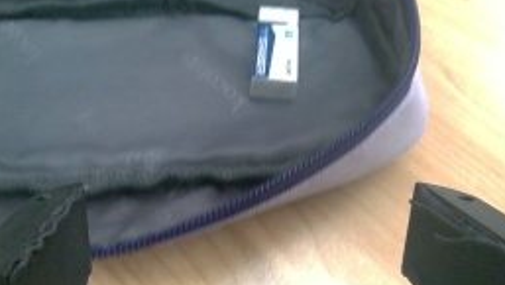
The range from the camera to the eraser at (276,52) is 17.0cm.
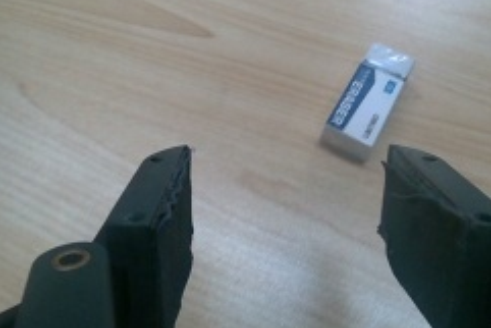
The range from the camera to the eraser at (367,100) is 15.2cm.
